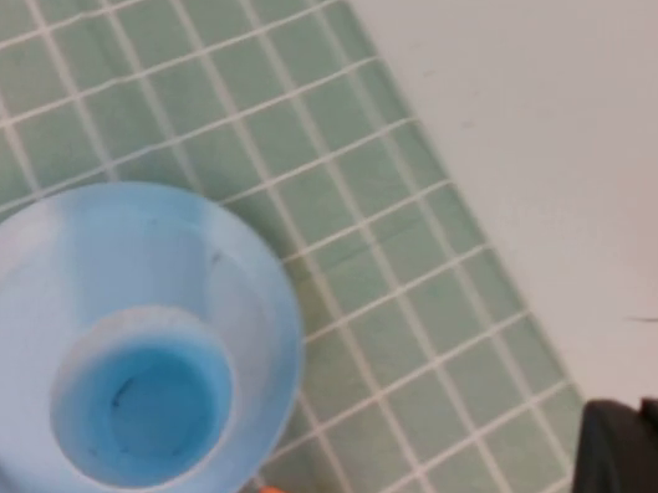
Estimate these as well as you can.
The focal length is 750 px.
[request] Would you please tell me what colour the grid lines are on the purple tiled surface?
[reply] The tiled surface is actually green rather than purple, and its grid lines are whitish.
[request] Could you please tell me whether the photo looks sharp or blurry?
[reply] Somewhat blurry
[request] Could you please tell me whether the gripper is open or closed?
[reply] It isn't possible to tell, because only a dark part is visible at the edge of the view.
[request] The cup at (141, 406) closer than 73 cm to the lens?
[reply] Yes.
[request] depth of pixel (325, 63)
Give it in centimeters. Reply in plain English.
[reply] 52.4 cm, roughly.
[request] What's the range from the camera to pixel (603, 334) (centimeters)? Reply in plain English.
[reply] Its depth is about 48.2 cm.
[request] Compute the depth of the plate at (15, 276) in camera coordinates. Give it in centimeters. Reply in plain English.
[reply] Somewhere near 42.8 cm.
